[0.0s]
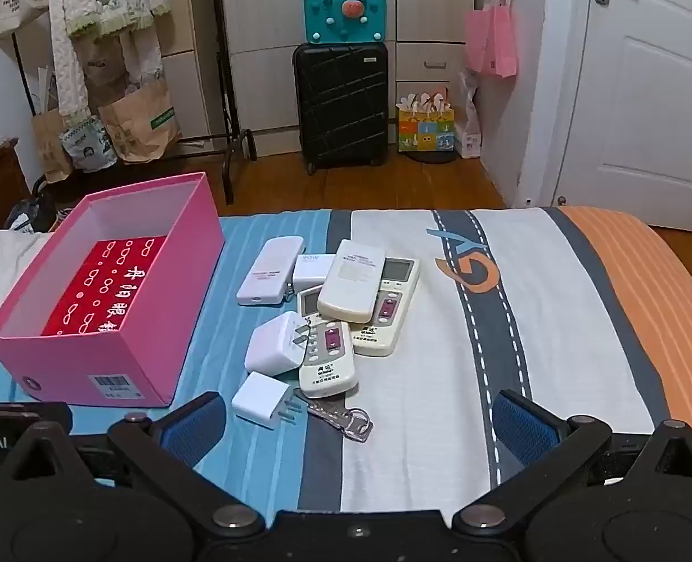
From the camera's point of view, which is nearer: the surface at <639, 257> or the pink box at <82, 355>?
The pink box at <82, 355>
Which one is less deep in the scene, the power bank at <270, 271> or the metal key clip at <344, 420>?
The metal key clip
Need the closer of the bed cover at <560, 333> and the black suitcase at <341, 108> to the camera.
The bed cover
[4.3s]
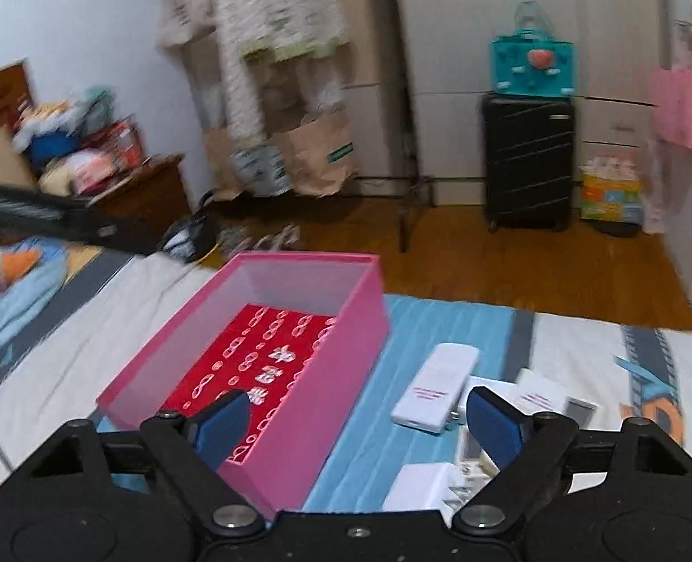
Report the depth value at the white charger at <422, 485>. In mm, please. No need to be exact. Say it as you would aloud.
Three hundred millimetres
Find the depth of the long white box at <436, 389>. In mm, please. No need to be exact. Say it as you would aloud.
Four hundred thirteen millimetres
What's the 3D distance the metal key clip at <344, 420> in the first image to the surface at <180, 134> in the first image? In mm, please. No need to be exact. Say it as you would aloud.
One thousand seven hundred seventeen millimetres
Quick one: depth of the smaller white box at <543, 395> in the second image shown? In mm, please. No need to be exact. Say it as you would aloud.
Three hundred fifty-three millimetres
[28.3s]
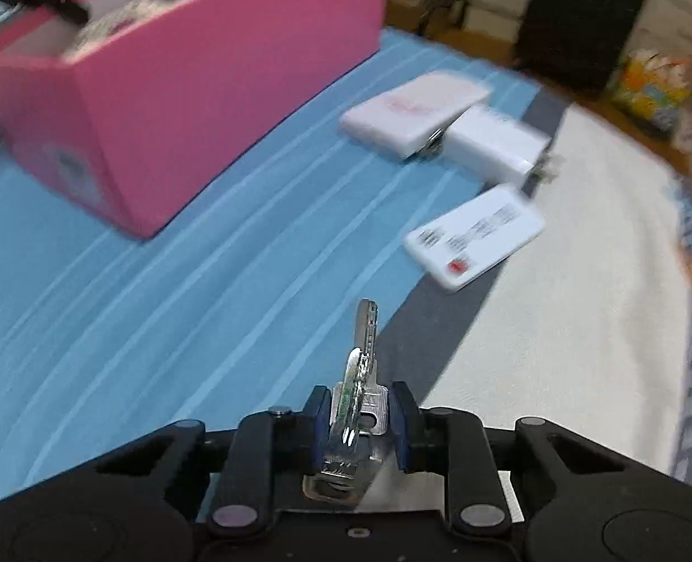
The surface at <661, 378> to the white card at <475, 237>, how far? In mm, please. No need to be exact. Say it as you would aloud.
One hundred thirty-three millimetres
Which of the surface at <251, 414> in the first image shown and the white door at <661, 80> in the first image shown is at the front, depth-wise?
The surface at <251, 414> in the first image shown
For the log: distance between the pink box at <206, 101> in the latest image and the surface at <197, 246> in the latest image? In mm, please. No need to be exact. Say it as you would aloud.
Seventy-nine millimetres
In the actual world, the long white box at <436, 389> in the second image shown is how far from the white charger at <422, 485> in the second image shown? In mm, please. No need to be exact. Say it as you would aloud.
One hundred twenty-eight millimetres
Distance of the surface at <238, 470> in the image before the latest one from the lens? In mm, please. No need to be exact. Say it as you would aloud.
Two hundred seventy-two millimetres
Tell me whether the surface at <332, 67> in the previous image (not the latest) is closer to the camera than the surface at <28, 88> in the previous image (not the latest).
No
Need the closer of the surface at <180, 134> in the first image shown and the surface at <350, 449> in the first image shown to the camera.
The surface at <350, 449> in the first image shown
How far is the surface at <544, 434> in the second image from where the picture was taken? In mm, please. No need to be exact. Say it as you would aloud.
Seventy-nine millimetres
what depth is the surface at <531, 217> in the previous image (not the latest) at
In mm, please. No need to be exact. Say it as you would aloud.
One thousand five hundred nine millimetres
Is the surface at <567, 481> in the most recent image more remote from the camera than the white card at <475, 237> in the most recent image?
No
